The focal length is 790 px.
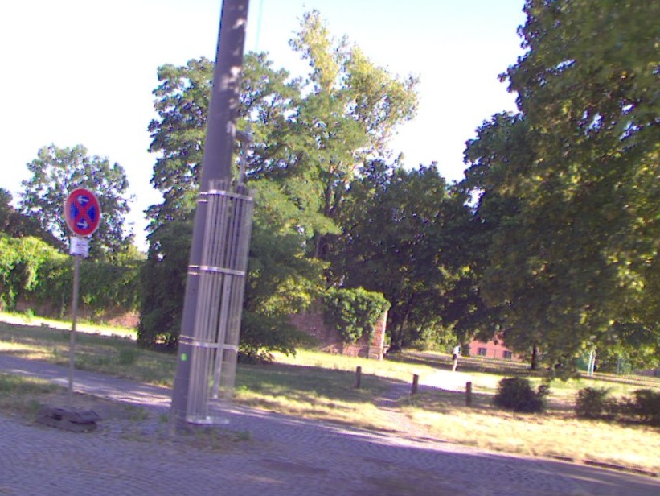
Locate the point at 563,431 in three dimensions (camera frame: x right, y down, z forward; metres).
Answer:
(4.13, 3.13, 13.99)

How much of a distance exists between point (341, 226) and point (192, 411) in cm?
4526

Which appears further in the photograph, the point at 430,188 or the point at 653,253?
the point at 430,188

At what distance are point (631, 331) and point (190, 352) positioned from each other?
41.5m

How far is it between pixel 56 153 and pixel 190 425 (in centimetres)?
5352

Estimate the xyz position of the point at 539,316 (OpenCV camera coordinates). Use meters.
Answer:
(4.25, 1.36, 16.29)

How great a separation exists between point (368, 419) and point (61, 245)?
48.7m

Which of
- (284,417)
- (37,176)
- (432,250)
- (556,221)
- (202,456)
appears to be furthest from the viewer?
(37,176)

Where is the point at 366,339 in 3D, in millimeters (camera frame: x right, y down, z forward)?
(2076, 4931, 44458)

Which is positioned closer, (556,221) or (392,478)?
(392,478)

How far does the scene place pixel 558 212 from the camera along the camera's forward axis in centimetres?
1636

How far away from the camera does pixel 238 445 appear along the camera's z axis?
32.4 feet

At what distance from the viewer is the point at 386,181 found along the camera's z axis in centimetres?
5590

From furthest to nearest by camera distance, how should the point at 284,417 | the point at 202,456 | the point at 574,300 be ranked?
the point at 574,300
the point at 284,417
the point at 202,456

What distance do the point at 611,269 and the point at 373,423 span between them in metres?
5.46

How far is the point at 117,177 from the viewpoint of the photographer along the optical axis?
61.4m

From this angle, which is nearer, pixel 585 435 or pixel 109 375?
pixel 585 435

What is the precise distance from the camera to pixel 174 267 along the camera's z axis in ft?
84.2

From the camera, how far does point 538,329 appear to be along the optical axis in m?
16.3

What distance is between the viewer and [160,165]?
4665cm

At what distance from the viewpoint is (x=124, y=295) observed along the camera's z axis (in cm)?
4789

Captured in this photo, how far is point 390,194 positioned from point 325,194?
5.47 metres

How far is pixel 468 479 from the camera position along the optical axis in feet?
30.9
